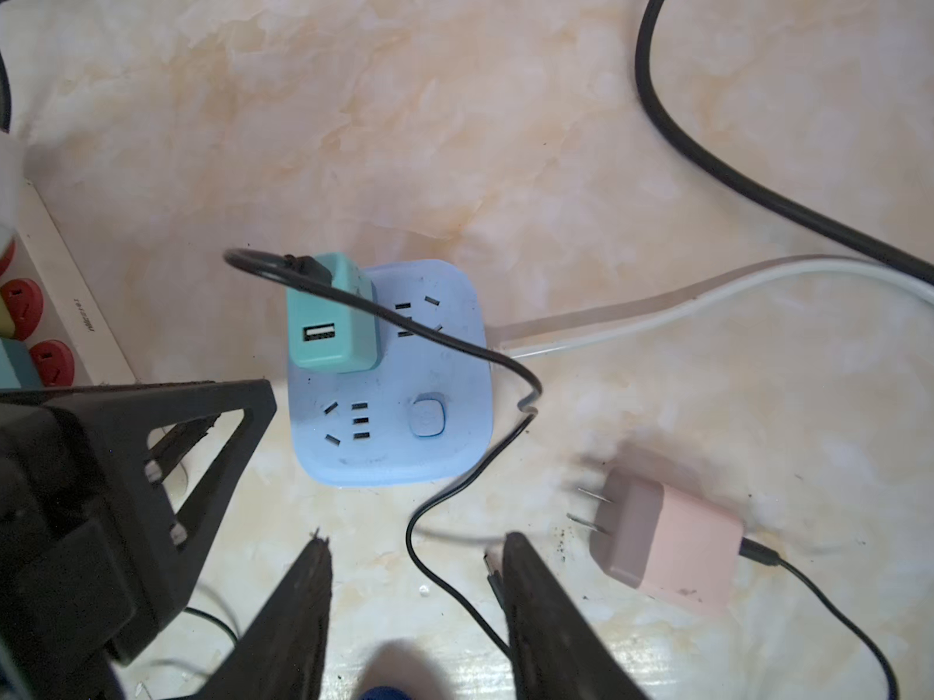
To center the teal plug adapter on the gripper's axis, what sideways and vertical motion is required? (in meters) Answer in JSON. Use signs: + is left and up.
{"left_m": 0.031, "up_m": 0.022}
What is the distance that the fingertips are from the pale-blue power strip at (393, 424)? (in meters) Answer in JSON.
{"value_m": 0.090}
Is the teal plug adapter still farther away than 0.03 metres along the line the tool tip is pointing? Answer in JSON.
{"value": true}
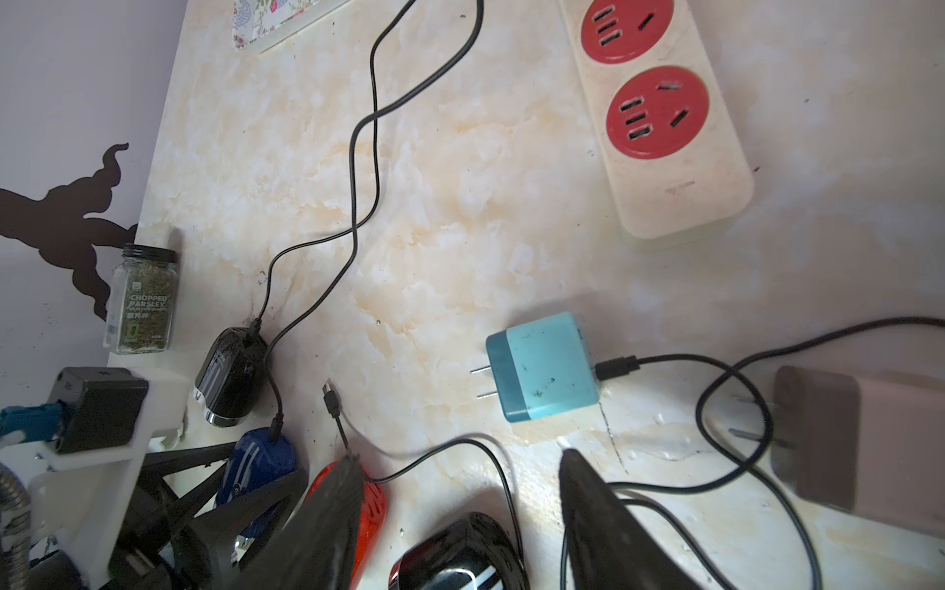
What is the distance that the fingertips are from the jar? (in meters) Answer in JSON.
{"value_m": 0.418}
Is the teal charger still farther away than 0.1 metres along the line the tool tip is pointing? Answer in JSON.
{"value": false}
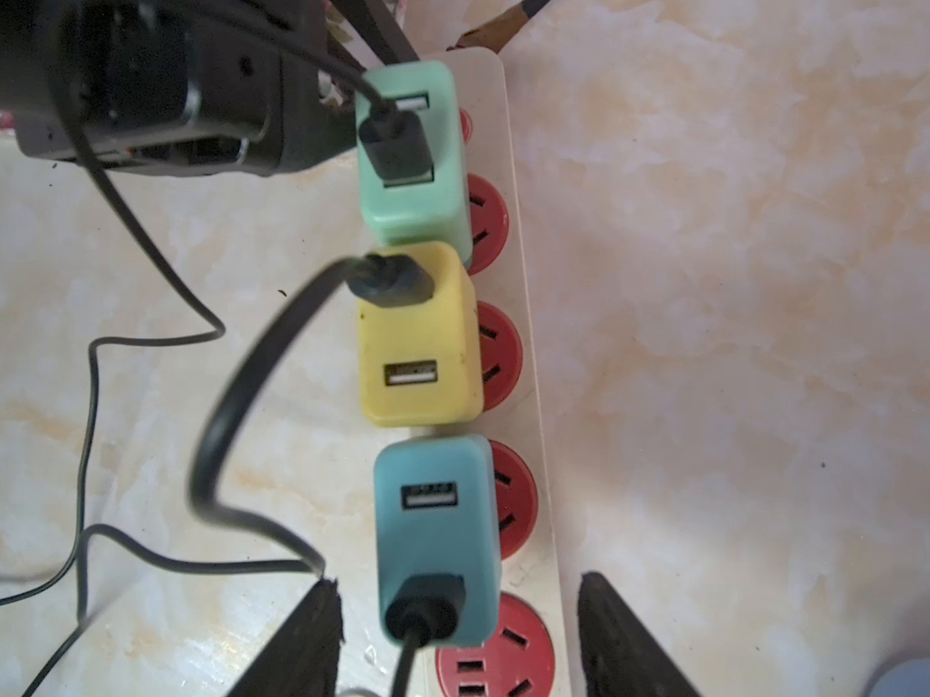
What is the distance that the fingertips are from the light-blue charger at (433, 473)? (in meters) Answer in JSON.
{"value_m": 0.027}
